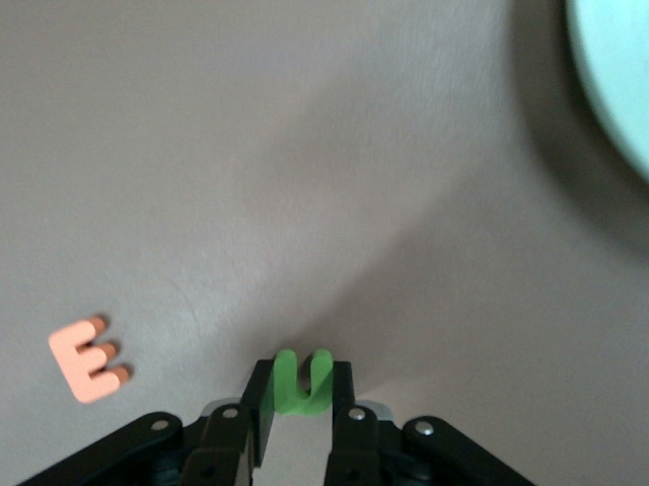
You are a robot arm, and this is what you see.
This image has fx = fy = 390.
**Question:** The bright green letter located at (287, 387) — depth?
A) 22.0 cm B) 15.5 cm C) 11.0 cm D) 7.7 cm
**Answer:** B)

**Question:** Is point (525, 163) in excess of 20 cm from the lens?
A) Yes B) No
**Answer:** B)

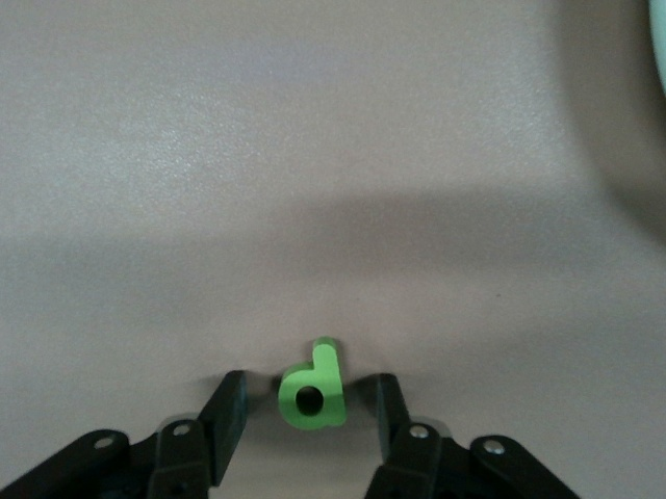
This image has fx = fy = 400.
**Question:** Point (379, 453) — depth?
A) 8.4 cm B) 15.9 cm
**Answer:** B)

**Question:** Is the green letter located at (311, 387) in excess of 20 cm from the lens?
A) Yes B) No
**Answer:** B)

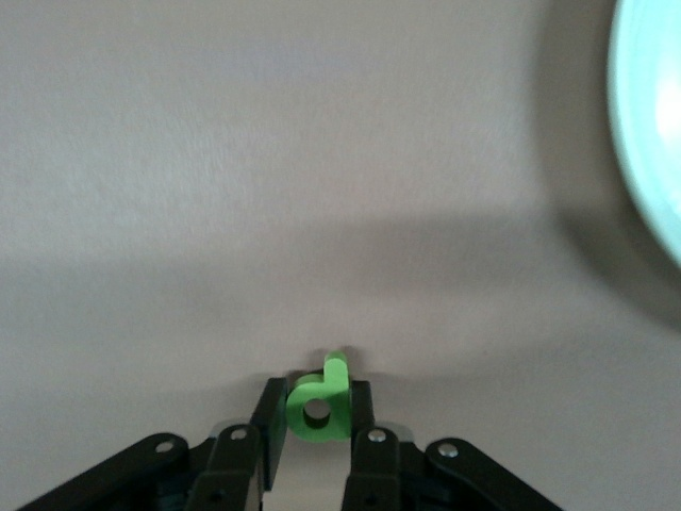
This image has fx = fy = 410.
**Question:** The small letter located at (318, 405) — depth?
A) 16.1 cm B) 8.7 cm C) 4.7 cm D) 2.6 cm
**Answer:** A)

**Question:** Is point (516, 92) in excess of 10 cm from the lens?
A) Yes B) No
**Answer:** A)

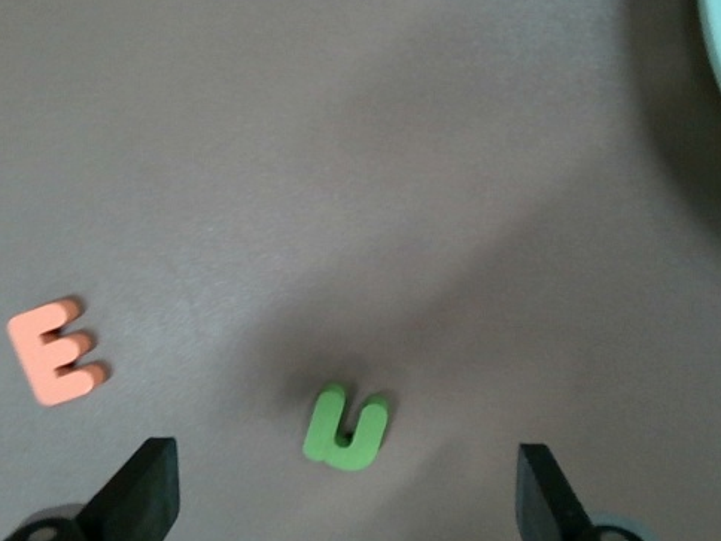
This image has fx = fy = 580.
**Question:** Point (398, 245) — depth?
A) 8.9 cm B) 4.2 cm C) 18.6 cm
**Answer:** C)

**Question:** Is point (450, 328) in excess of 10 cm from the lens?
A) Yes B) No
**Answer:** A)

